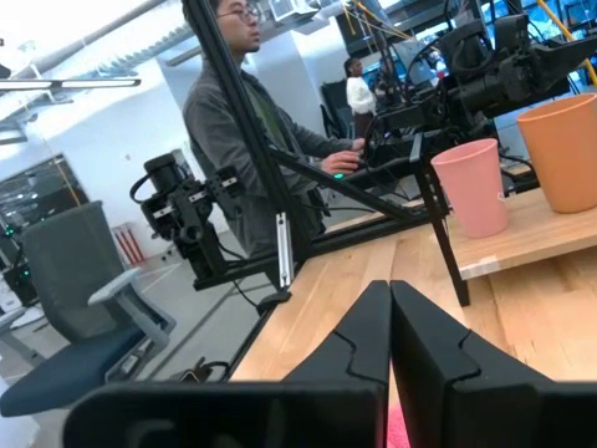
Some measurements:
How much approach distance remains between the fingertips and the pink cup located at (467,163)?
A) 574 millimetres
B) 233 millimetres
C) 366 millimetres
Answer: C)
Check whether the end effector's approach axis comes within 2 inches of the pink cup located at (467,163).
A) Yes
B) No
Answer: B)
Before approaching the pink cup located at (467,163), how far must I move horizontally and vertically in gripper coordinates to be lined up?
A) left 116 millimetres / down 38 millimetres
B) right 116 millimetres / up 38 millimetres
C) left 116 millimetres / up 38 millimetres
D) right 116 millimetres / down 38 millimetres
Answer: D)
